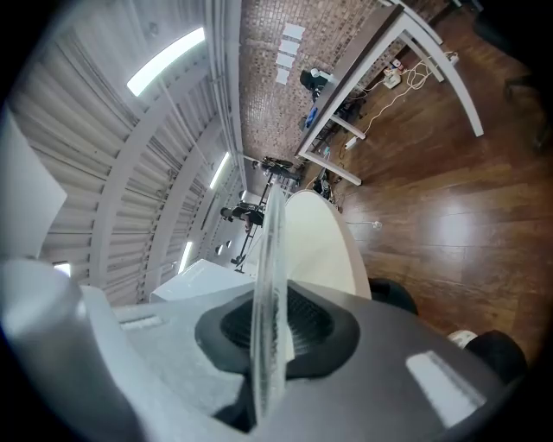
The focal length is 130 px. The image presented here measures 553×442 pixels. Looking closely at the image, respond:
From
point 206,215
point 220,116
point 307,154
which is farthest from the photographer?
point 206,215

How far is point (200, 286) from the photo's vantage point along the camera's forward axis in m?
0.268

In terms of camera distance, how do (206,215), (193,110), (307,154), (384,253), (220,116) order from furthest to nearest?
(206,215)
(220,116)
(193,110)
(307,154)
(384,253)

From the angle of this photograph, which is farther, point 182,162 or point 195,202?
point 195,202

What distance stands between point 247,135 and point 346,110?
285.6 centimetres

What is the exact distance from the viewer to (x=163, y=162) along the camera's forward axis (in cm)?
179.4

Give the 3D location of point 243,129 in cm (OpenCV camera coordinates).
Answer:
(-108.6, -256.7, 325.0)

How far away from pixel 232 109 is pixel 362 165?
326.3 cm

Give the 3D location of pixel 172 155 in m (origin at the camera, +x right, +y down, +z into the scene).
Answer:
(-2.092, -1.204, 1.943)

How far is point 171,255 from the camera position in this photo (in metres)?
3.013

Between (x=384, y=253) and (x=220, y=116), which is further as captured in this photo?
(x=220, y=116)

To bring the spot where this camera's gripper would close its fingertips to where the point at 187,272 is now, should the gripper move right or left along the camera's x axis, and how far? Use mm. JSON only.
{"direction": "left", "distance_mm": 250}

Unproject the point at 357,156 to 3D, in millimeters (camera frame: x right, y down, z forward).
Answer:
(887, -717, 1311)

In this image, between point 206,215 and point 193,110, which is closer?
point 193,110

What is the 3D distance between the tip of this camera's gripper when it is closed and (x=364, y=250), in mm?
1008

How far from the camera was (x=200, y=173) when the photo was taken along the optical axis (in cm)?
330.7

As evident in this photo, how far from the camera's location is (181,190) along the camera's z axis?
7.697ft

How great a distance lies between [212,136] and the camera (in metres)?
2.566

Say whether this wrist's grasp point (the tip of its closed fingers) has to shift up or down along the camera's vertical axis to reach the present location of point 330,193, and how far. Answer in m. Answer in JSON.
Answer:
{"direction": "up", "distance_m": 0.389}

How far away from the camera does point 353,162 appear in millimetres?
1354

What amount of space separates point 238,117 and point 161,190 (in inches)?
100.49

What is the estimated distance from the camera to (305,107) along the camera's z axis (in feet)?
6.918

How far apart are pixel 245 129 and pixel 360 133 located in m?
3.228

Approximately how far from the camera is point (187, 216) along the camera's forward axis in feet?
11.085

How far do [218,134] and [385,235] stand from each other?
12.046 ft

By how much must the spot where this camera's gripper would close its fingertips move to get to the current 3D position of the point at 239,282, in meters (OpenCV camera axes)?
(-0.119, 0.144, 0.258)

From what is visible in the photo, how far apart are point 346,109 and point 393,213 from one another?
6.566 feet
